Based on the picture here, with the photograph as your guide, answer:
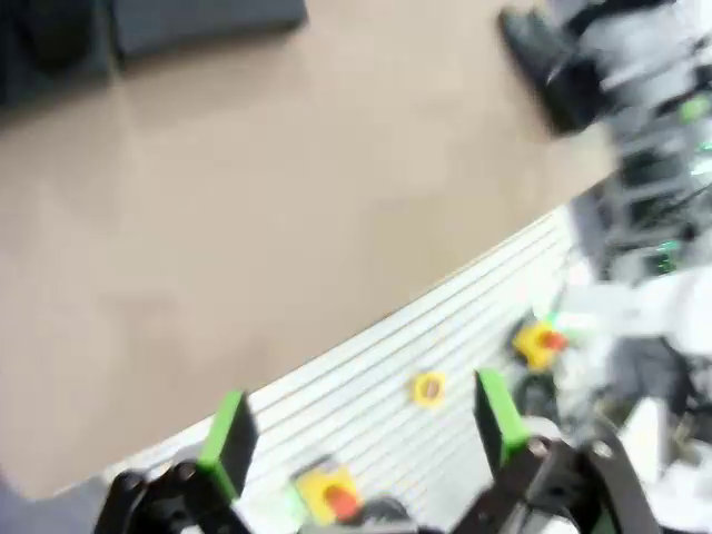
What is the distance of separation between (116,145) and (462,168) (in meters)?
0.46

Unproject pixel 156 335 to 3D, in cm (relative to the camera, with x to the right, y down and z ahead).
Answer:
(-20.4, 6.2, 37.1)

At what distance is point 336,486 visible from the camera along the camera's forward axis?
0.53 metres

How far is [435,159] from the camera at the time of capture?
0.55 metres

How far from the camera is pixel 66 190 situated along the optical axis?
332 mm

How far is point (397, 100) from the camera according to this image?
1.720 ft

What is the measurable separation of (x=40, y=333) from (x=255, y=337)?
23.3 cm

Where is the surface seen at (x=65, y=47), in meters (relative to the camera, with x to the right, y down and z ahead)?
(-0.259, -0.200, 0.247)

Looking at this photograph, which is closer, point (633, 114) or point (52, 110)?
point (52, 110)

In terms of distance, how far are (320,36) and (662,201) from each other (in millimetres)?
2925

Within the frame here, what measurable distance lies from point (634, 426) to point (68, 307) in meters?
1.25

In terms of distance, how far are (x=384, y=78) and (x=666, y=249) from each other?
269.7 centimetres

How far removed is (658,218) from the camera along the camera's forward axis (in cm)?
234.6

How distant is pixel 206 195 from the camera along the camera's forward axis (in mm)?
404

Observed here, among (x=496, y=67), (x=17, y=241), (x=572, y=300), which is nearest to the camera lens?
(x=17, y=241)

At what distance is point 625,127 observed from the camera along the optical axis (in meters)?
2.48

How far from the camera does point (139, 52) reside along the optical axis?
1.030ft

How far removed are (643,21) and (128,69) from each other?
4246 mm

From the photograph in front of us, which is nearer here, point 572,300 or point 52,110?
point 52,110

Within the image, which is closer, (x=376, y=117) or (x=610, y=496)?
(x=610, y=496)

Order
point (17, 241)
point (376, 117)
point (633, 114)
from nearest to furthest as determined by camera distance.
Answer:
point (17, 241) → point (376, 117) → point (633, 114)

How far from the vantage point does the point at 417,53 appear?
54.7cm

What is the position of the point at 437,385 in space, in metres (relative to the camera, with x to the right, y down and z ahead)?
(0.137, 0.192, 0.669)
